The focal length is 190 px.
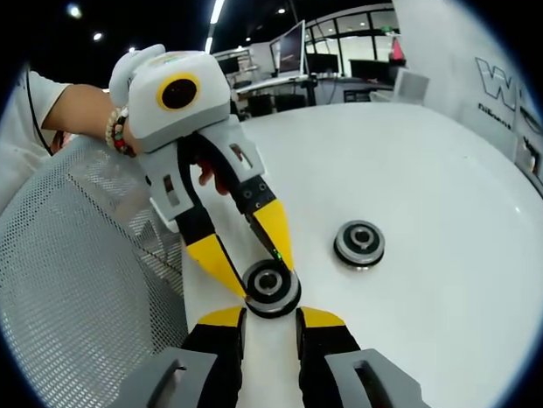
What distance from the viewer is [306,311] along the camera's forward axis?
0.090m

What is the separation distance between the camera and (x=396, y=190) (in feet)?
0.650

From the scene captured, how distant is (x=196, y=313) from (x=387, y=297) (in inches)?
6.14

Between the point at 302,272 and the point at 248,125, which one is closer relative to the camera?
the point at 302,272

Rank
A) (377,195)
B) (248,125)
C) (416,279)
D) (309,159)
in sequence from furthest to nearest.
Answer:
(248,125) → (309,159) → (377,195) → (416,279)

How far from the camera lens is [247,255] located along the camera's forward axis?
0.540ft

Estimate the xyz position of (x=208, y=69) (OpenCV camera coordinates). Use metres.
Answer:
(-0.039, -0.085, 0.088)

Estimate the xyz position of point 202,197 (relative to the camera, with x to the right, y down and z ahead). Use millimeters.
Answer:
(-98, -10, 251)

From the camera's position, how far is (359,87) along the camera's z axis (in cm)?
157.7

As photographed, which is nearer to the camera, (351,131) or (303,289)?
(303,289)

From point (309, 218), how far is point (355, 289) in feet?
0.286

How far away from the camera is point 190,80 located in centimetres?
8.5

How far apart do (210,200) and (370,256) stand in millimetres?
204

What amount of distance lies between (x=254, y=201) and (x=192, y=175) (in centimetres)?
23.6

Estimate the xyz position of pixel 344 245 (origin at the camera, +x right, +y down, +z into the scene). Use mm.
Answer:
(57, 32, 134)

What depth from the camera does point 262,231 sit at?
123 millimetres

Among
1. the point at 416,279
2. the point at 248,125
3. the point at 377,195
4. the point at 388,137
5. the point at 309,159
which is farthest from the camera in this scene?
the point at 248,125

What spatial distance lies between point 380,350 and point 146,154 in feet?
0.727

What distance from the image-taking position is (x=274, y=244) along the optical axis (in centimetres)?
12.0

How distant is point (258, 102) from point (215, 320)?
144.89 inches

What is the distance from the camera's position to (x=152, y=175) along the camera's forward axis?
11.2 cm

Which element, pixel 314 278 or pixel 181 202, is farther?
pixel 314 278

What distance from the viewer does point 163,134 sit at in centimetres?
10.3
